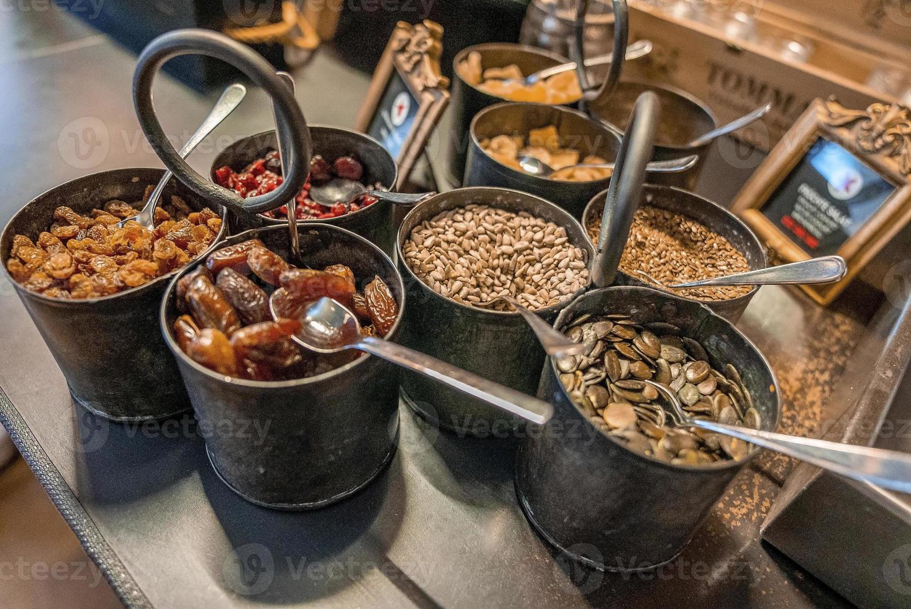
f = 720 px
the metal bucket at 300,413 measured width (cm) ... 12
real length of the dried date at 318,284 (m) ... 0.04
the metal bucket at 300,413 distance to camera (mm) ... 364
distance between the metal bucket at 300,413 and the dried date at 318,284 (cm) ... 7
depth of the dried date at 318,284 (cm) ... 40
